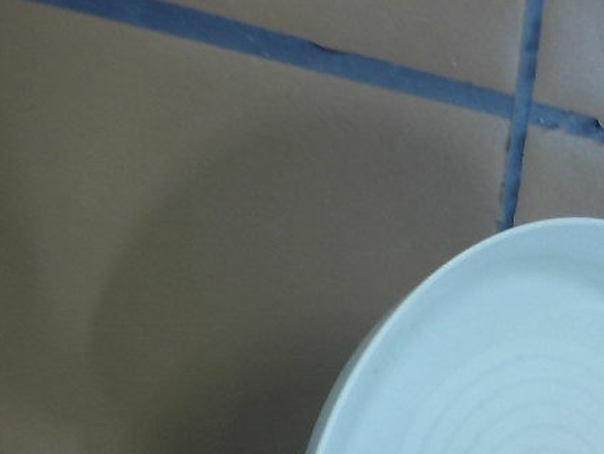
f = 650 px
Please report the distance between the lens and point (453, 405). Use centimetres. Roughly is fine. roughly 20 centimetres
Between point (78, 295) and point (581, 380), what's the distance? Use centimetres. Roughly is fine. roughly 16 centimetres
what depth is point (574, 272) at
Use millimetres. roughly 208 millimetres
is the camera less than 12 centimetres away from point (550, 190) no
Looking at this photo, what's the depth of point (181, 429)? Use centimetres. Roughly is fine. roughly 21 centimetres
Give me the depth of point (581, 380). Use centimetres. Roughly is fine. roughly 22 centimetres
